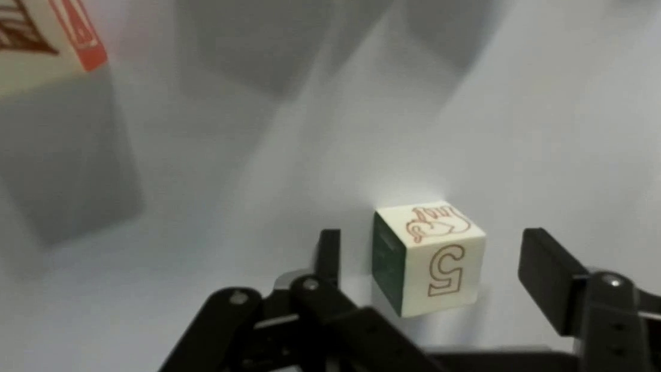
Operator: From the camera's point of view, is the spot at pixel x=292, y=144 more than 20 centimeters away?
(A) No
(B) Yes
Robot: (A) No
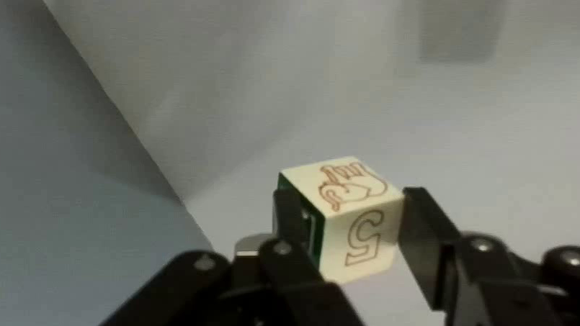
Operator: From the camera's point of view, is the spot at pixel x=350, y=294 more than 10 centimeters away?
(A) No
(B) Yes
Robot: (B) Yes
